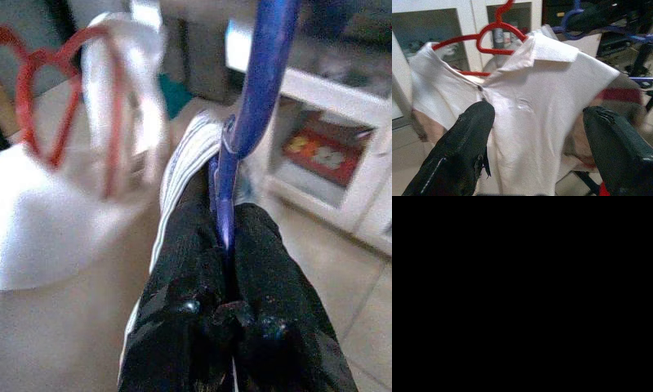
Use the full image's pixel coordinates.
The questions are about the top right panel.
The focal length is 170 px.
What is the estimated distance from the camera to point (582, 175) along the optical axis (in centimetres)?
92.5

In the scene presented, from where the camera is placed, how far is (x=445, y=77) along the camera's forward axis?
0.952 feet

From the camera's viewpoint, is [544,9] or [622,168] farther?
[544,9]

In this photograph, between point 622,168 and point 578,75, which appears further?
point 578,75

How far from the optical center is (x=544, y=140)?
29.3 cm

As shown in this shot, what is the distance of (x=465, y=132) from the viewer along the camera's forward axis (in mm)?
68

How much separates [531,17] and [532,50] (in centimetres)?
74.2

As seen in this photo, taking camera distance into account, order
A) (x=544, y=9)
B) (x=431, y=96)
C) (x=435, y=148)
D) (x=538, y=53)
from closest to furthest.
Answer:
(x=435, y=148) → (x=538, y=53) → (x=431, y=96) → (x=544, y=9)

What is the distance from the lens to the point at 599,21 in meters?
0.251

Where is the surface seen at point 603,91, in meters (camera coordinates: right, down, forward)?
(0.112, -0.011, 0.232)

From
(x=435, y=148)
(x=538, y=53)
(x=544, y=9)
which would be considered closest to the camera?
(x=435, y=148)

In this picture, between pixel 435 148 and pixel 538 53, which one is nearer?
pixel 435 148

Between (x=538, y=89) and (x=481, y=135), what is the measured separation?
0.186 meters

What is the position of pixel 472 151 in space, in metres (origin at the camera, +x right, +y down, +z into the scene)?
(-0.022, 0.022, 0.071)

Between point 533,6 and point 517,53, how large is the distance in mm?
735

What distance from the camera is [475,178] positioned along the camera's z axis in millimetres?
76

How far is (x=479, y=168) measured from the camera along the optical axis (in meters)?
0.082

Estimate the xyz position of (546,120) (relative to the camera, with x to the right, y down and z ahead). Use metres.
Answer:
(0.038, 0.035, 0.273)

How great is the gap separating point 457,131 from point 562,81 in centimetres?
19.7

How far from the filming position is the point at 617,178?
2.73 inches

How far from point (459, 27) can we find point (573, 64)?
25.43 inches

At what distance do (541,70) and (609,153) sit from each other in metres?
0.181

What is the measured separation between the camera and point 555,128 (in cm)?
27.4
